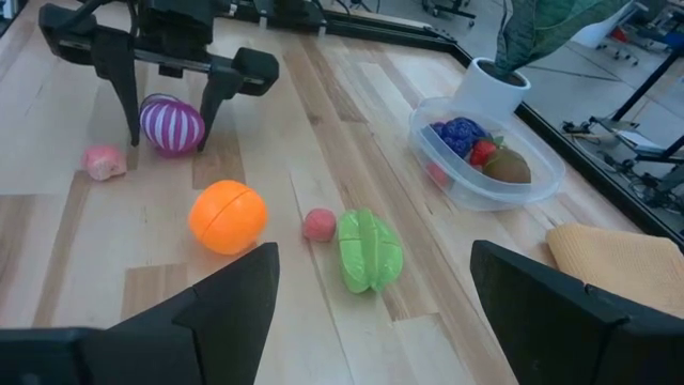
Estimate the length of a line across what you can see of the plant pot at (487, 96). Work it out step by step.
True span ≈ 9.0 cm
Edges: (463, 79), (519, 103)
Apparent span = √((519 − 463)² + (103 − 79)²) = 61 px
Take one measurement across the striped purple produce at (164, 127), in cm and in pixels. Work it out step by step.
True span ≈ 4.4 cm
Edges: (151, 141), (188, 105)
Apparent span = √((188 − 151)² + (141 − 105)²) = 52 px
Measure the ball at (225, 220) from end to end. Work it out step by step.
True span ≈ 5.0 cm
Edges: (209, 248), (247, 187)
Apparent span = √((247 − 209)² + (248 − 187)²) = 72 px
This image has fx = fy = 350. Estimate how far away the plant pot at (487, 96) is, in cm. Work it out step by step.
Depth = focal length × true span / apparent span = 350 × 9.0 / 61 = 51.6 cm
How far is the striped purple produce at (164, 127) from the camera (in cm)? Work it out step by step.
Depth = focal length × true span / apparent span = 350 × 4.4 / 52 = 29.6 cm
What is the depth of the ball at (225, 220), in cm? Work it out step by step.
Depth = focal length × true span / apparent span = 350 × 5.0 / 72 = 24.3 cm
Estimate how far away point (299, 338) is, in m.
0.23
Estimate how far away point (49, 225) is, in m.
0.24
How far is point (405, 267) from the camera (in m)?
0.30
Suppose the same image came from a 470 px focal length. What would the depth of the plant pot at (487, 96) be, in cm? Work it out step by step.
Depth = focal length × true span / apparent span = 470 × 9.0 / 61 = 69.3 cm
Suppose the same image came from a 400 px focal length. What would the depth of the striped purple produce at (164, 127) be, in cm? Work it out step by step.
Depth = focal length × true span / apparent span = 400 × 4.4 / 52 = 33.8 cm
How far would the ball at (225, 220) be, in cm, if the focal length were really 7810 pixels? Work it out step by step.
Depth = focal length × true span / apparent span = 7810 × 5.0 / 72 = 542.4 cm
